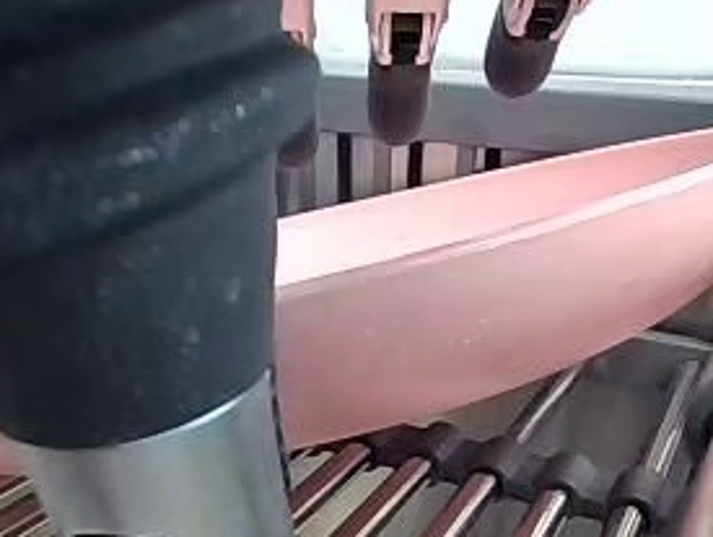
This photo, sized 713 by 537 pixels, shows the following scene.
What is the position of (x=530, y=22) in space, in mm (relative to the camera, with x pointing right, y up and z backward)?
(35, 49, -179)

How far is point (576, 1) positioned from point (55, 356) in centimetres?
15.3

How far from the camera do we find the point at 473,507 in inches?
6.37

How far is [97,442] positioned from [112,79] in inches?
1.00

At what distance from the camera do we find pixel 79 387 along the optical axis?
54 mm

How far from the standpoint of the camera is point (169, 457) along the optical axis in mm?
58

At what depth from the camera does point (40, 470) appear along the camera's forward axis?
2.31 inches

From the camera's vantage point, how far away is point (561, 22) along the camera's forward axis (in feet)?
0.599

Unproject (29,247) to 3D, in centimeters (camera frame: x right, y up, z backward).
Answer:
(-2.0, 0.1, -4.7)

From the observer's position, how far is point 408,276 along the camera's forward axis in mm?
100

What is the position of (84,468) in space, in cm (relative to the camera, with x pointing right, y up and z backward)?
(-2.1, -1.5, -5.7)

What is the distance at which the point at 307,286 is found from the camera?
0.335ft

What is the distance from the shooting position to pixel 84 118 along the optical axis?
0.047 meters

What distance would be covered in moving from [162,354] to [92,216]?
0.011 metres

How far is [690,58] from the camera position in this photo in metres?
0.382
